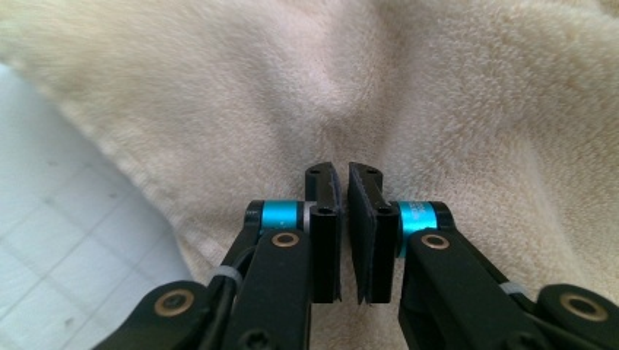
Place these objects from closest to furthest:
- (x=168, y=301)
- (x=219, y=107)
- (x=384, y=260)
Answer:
(x=168, y=301) < (x=384, y=260) < (x=219, y=107)

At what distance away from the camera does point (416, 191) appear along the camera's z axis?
124 millimetres

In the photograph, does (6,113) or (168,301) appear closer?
(168,301)

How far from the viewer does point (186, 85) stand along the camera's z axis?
5.04 inches

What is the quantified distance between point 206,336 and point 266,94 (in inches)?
3.98

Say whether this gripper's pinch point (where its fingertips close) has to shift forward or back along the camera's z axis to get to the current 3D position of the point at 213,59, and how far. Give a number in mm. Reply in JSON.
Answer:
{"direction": "forward", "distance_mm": 21}

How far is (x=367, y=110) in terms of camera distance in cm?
13.9

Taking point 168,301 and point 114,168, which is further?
point 114,168

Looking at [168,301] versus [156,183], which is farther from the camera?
[156,183]

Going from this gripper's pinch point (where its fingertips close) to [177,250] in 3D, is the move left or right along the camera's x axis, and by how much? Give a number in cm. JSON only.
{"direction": "left", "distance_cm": 5.4}

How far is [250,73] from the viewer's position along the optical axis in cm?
13.6

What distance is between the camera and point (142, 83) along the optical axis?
0.123 metres

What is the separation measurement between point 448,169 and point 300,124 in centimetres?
6.1

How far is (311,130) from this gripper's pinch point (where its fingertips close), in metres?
0.031

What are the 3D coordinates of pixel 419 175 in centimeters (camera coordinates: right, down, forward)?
(4.3, 0.0, 12.4)

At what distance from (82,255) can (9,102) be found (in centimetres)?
8.5

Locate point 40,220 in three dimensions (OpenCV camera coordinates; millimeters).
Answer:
(-104, 18, 121)

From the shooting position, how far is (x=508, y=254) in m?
0.107

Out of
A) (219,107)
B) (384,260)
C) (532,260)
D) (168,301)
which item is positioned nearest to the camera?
(168,301)

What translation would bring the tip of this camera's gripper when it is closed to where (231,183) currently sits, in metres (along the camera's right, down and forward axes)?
(-0.038, -0.005, 0.003)

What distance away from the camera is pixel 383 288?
0.082 m

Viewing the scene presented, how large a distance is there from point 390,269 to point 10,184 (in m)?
0.149

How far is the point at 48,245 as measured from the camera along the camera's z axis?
0.386 ft

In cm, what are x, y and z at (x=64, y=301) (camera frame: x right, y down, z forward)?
(-8.6, 4.4, 11.0)

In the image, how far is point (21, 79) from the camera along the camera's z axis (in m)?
0.149
